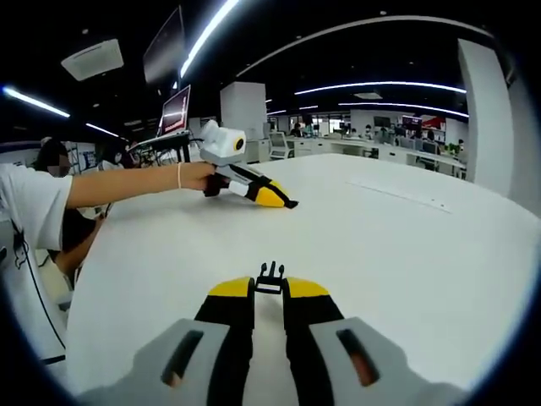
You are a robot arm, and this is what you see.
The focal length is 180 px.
**Question:** How far from the white table at x=406, y=254 is pixel x=300, y=266? Give it in mm. No need to be exact.
**Answer:** Approx. 138 millimeters

**Question:** I want to know how far pixel x=268, y=218 is from the camera. Give it in mm. No need to be exact.
**Answer:** Approx. 279 millimeters

**Question:** Can you tell how far pixel x=194, y=59 is from the camera? Give it in mm. No need to be exact.
**Answer:** Approx. 2698 millimeters

**Question:** Need depth of pixel x=275, y=241 from the camera. Give it in mm. No need to be exact.
**Answer:** Approx. 221 millimeters

**Question:** Estimate how far from the lens the white table at x=406, y=254 is. Give it in mm. No need to be exact.
**Answer:** Approx. 166 millimeters

